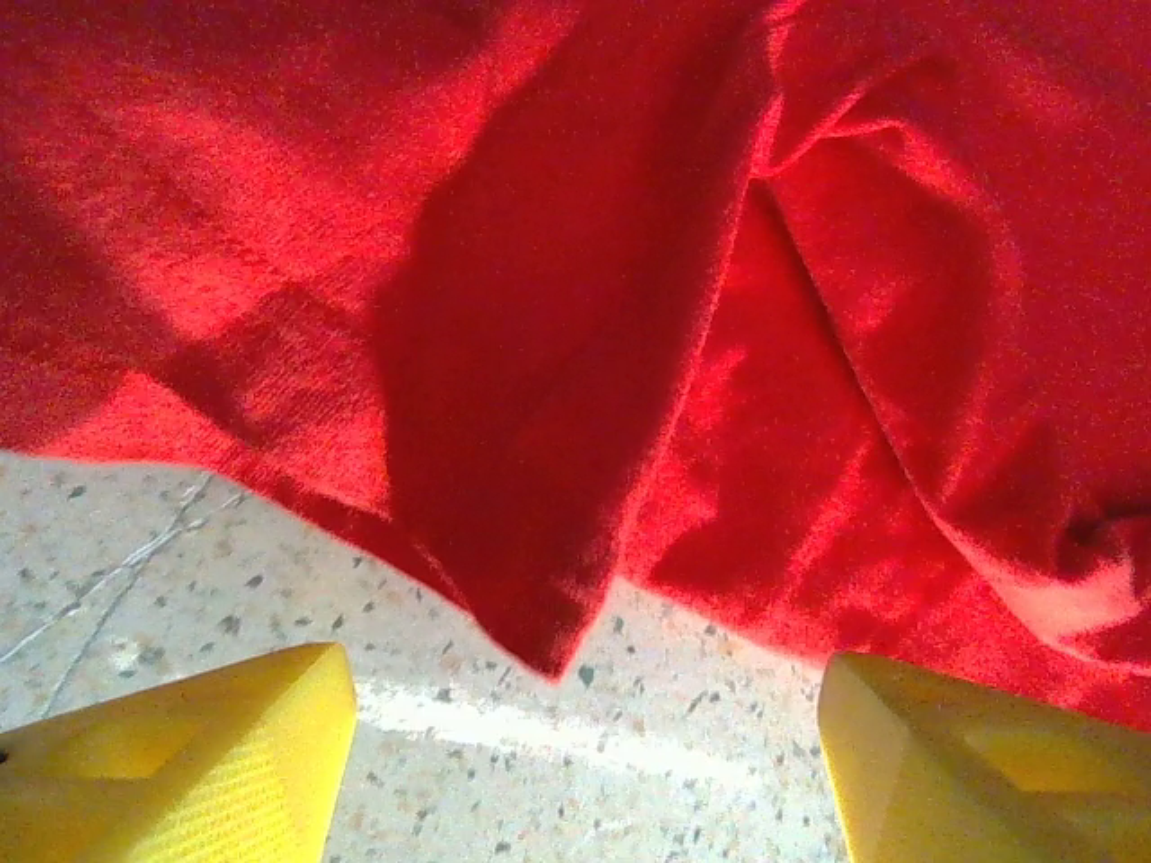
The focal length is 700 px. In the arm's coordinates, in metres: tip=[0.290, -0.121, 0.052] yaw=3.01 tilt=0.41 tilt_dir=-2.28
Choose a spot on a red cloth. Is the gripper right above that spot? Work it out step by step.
Red cloth: at (738, 306)
Where the gripper would land: (573, 662)
Offset right in the picture ≈ 0.037 m
Offset up in the picture ≈ 0.052 m
Picture right, in the arm's axes = (cos(yaw), sin(yaw)) = (cos(3.01), sin(3.01)) = (-0.991, 0.131)
Picture up, in the arm's axes = (-sin(yaw), cos(yaw)) = (-0.131, -0.991)
Move = offset right × picture right + offset up × picture up = 0.037 × (-0.991, 0.131) + 0.052 × (-0.131, -0.991) = (-0.043, -0.047) m
New position = tip + move = (0.290, -0.121) + (-0.043, -0.047) = (0.247, -0.168) m
Distance to move = √((-0.043)² + (-0.047)²) = 0.064 m
Lined up (within 0.02 m)? 0.064 ≥ 0.02, so no
